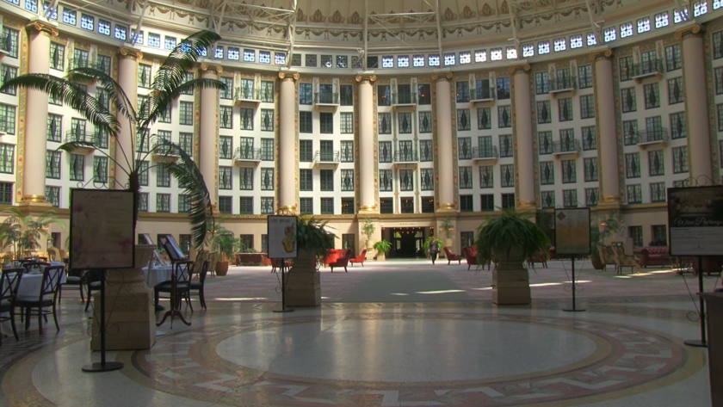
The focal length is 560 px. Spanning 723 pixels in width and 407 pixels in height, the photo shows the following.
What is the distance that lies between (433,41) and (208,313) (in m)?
41.1

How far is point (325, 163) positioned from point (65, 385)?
4161 cm

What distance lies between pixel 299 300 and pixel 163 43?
3691 cm

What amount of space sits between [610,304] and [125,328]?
351 inches

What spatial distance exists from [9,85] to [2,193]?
94.8 feet

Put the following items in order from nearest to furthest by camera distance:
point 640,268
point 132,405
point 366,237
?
point 132,405 < point 640,268 < point 366,237

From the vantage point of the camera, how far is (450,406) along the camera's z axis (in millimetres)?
4422

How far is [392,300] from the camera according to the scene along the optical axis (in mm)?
12750

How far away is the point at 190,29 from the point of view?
43406 millimetres

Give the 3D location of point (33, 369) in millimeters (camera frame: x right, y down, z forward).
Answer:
(-3474, 1758, 5941)

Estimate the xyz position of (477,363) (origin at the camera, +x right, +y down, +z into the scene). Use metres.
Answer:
(1.22, 1.69, 5.94)

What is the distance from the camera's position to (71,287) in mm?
17109

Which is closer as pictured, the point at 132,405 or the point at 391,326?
the point at 132,405

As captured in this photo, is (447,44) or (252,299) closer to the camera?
(252,299)

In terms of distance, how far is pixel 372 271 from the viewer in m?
28.0

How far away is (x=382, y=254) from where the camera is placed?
44.7m

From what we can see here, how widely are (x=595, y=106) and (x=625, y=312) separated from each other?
37207 millimetres

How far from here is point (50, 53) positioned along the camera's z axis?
121 ft

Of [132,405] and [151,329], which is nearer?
[132,405]

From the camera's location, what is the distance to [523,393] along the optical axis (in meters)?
4.76

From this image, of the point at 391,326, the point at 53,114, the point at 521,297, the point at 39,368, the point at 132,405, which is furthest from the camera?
the point at 53,114

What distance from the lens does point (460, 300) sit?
485 inches

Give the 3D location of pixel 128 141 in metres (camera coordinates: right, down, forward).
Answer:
(-17.32, -4.61, 41.78)
